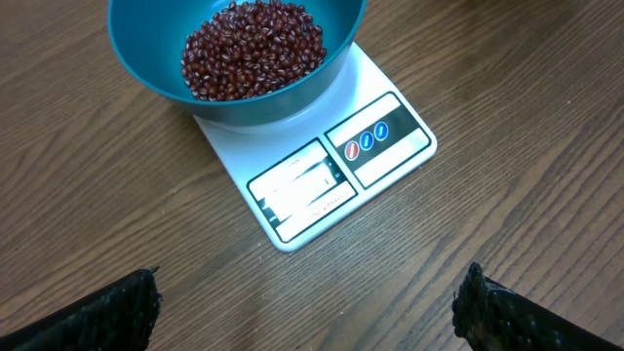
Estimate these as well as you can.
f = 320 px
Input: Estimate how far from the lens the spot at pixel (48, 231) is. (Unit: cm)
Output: 26.5cm.
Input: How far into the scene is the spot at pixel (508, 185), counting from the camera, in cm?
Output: 25.1cm.
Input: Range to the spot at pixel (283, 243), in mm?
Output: 234mm.
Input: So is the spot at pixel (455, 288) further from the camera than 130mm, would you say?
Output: Yep.
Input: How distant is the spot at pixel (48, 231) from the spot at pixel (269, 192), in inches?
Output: 7.7in.
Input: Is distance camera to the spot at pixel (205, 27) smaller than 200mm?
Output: Nope.
